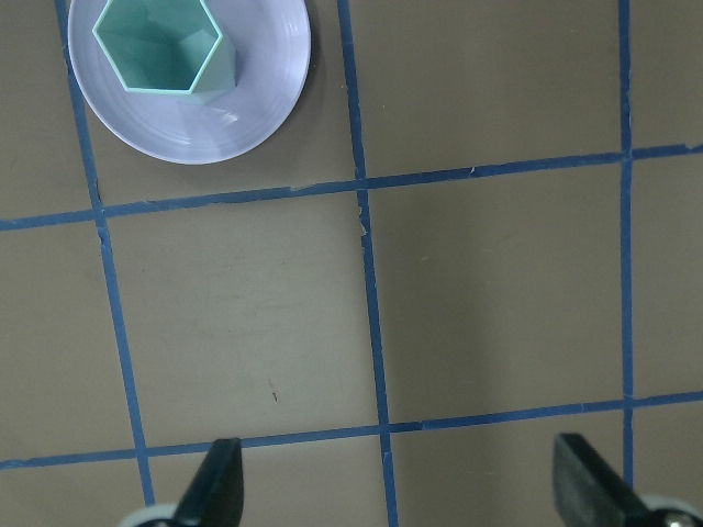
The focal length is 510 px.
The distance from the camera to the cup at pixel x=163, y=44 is 426mm.
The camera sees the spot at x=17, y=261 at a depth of 475mm.
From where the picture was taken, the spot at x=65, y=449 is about 505mm away.
